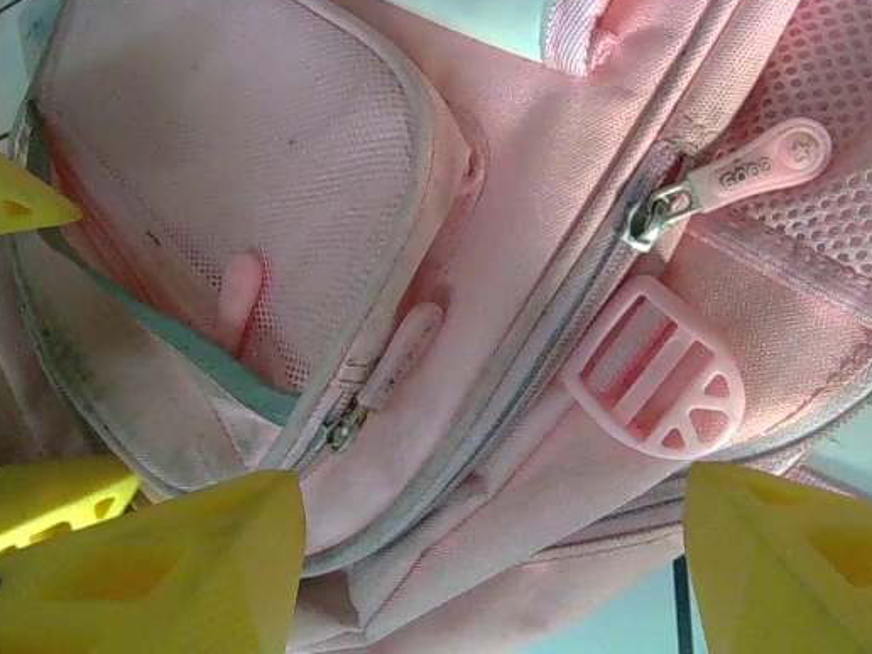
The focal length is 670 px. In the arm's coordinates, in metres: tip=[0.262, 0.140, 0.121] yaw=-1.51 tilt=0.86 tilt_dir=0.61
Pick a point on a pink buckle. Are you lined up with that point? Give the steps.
Pink buckle: pixel (653, 370)
Where the gripper would land if it went straight down: (647, 467)
Error right in the picture: about 0.005 m
Error up in the picture: about 0.021 m
Picture right, in the arm's axes = (cos(yaw), sin(yaw)) = (cos(-1.51), sin(-1.51)) = (0.061, -0.998)
Picture up, in the arm's axes = (-sin(yaw), cos(yaw)) = (0.998, 0.061)
Move = error right * picture right + error up * picture up = 0.005 * (0.061, -0.998) + 0.021 * (0.998, 0.061) = (0.021, -0.004) m
Target = tip + move = (0.262, 0.140) + (0.021, -0.004) = (0.283, 0.136) m
Length of the move = sqrt(0.021^2 + (-0.004)^2) = 0.021 m
Lined up (within 0.02 m)? 0.021 >= 0.02, so no
